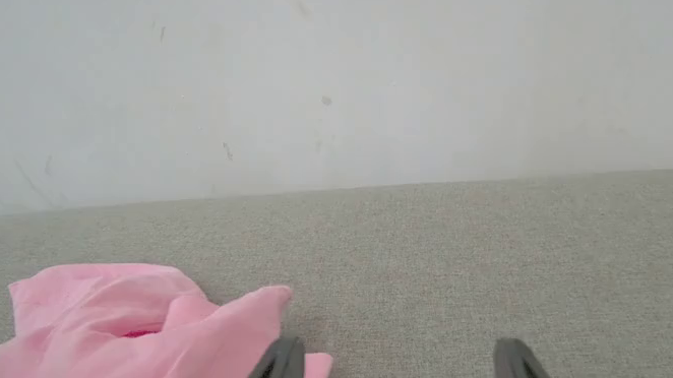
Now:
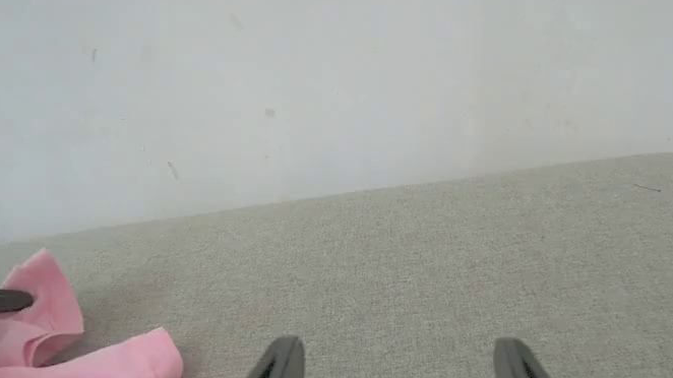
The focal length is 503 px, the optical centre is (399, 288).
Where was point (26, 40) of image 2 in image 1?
[99, 14]
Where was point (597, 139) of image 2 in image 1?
[649, 149]
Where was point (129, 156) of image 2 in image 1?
[186, 134]
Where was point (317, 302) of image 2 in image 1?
[370, 288]
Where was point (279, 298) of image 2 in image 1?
[332, 281]
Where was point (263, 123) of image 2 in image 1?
[319, 110]
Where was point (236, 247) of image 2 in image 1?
[290, 229]
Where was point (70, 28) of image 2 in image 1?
[142, 6]
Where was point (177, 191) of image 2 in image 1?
[229, 171]
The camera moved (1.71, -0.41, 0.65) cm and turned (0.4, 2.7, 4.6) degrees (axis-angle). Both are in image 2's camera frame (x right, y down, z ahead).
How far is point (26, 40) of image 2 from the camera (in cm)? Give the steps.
In image 1: (99, 14)
Lens distortion: too large to triangulate
Estimated depth ≈ 47.2 cm
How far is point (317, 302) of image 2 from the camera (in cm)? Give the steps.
In image 1: (370, 288)
Lens distortion: small
Corrected for the turn = (370, 288) rotated by (-0.4, -2.7, -4.6) degrees = (346, 295)
Parallax in x = 346 − 317 = 29 px
Pixels from centre = 346 − 399 = -53 px
Depth = (focal length × move right − pixels from centre × move ahead) / parallax = (503 × 1.71 − (-53) × 0.65) / 29 = (860.13 − (-34.45)) / 29 = 894.58 / 29 = 30.8 cm
